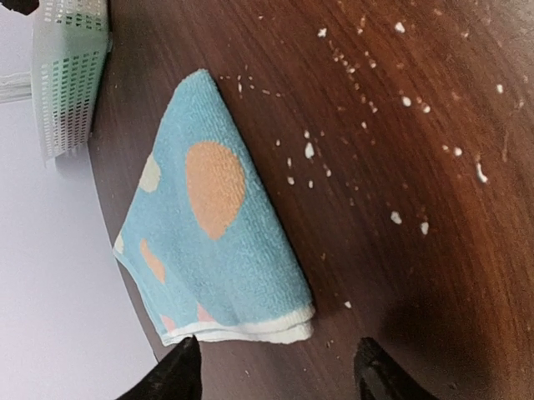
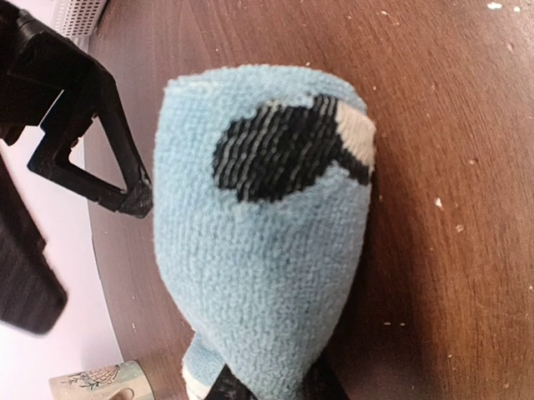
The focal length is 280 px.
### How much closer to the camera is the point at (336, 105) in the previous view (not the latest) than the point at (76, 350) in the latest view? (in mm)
276 mm

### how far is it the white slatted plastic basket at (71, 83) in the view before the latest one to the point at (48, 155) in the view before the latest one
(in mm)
184 mm

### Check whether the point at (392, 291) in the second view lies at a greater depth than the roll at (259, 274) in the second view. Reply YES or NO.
YES

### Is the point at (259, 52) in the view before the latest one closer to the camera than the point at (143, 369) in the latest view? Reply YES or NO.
YES

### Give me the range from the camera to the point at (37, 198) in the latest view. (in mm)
386 mm

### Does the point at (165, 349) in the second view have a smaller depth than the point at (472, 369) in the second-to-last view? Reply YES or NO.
NO

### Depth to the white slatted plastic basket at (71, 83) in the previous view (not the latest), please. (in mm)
286 mm

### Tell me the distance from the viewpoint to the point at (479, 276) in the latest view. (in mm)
66 mm

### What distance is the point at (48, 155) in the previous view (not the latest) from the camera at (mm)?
389 mm

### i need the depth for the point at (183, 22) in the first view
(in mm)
148 mm

